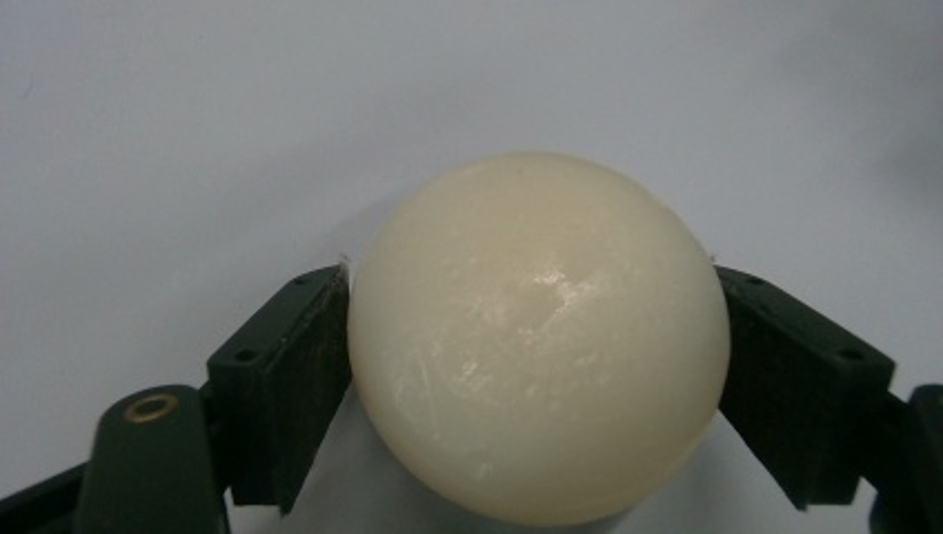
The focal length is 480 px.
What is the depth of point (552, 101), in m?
0.146
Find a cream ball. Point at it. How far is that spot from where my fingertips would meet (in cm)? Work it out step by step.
Where the fingertips would meet: at (512, 299), depth ≈ 11.4 cm
Cream ball: at (539, 328), depth ≈ 6.8 cm
Forward = object depth − fingertip depth = 6.8 − 11.4 = -4.6 cm
Right of the fingertips ≈ 0.0 cm
Down from the fingertips ≈ 0.1 cm
Straight-line distance = √(forward² + right² + down²) = √((-4.6)² + 0.0² + 0.1²) = 4.6 cm
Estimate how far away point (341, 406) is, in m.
0.092
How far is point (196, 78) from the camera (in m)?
0.142
